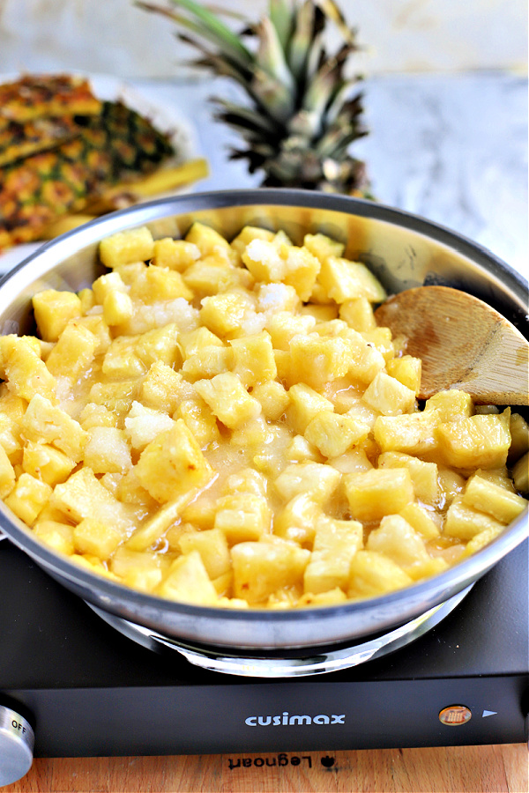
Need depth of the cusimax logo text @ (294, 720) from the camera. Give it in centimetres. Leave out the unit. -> 49.4
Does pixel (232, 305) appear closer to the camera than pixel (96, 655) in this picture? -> no
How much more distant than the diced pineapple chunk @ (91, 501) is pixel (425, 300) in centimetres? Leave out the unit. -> 9.5
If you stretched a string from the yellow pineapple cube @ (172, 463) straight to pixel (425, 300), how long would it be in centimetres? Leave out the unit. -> 18.5
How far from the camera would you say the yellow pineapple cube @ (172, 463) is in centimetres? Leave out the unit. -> 49.8
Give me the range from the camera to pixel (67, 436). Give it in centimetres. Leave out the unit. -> 52.3
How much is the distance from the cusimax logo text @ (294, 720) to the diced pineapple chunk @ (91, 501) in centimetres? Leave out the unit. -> 13.7
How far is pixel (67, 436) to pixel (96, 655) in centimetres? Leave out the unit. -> 10.5
